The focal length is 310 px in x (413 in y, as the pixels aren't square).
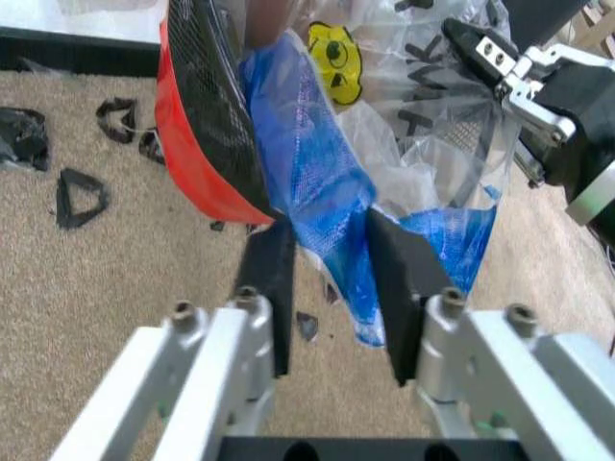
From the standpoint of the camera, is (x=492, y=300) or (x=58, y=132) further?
(x=492, y=300)

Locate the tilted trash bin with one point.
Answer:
(207, 125)

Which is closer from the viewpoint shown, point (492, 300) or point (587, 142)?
point (587, 142)

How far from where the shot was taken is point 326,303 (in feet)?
1.764

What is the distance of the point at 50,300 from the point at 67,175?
0.418 ft

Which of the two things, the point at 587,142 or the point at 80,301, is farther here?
the point at 80,301

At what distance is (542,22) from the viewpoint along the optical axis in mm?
587

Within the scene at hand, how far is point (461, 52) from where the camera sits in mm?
241

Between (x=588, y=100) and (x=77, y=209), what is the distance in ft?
1.721

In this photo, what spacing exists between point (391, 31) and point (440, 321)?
9.20 inches

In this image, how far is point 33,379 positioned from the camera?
335mm

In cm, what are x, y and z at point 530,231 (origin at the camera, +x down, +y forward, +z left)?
(-0.3, 100.6, -73.2)

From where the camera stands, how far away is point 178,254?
45.4 centimetres

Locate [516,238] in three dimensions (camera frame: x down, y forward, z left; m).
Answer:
(0.013, 0.949, -0.646)

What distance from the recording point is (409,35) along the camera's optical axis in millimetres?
259

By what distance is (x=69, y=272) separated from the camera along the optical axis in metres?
0.382

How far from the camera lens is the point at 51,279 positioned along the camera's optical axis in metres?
0.372

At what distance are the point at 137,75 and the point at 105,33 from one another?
0.239ft
